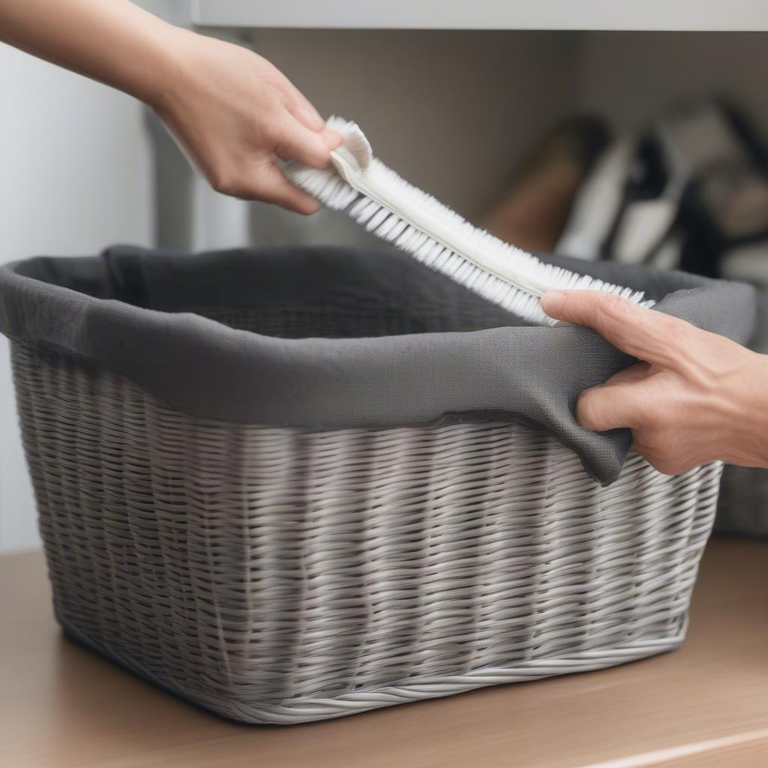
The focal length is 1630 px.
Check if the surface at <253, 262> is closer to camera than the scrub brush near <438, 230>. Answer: No
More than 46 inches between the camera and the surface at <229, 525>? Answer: No
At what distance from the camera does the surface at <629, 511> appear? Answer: 98.3 centimeters
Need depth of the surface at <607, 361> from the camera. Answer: 91.8 centimeters
